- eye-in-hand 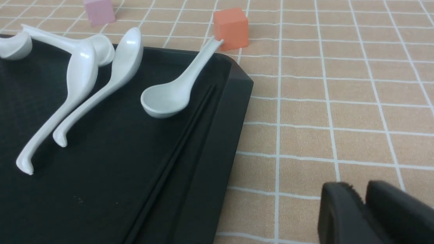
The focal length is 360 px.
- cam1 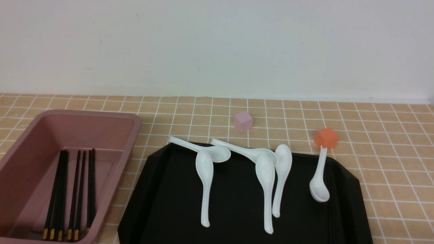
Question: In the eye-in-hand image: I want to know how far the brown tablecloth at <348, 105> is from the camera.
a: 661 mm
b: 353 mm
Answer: b: 353 mm

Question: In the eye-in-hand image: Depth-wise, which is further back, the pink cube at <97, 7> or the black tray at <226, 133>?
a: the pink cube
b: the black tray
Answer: a: the pink cube

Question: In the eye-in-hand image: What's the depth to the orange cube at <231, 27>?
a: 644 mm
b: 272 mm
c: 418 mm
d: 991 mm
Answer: c: 418 mm

